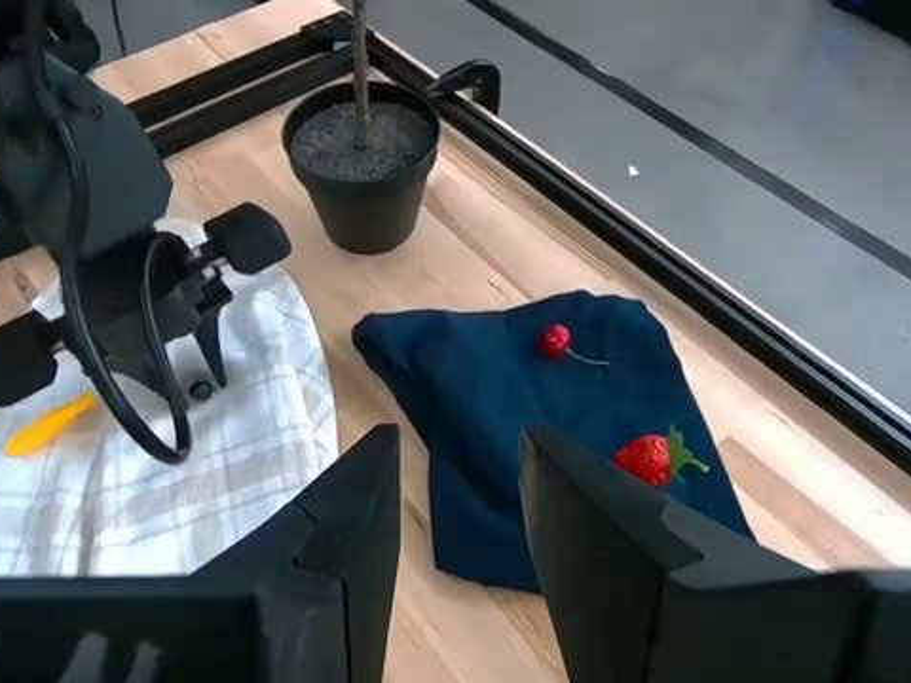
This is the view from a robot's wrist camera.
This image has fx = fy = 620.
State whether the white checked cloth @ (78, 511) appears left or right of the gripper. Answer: left
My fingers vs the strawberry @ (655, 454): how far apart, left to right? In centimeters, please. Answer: right by 14.6 cm
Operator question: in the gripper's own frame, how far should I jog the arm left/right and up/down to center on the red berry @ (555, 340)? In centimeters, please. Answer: right by 9.7 cm, down by 10.3 cm
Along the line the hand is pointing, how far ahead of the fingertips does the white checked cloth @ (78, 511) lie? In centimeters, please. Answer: 23.0 cm
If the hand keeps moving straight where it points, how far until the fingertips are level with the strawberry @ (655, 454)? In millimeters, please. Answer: 245 mm
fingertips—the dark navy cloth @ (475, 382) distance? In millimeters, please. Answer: 311 mm
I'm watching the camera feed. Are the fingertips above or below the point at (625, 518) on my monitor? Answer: above
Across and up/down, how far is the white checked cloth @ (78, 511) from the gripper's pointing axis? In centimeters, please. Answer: left by 22.1 cm, down by 18.1 cm
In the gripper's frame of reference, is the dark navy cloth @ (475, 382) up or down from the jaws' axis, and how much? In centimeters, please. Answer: down by 11.6 cm
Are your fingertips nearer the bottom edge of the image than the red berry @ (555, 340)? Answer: yes
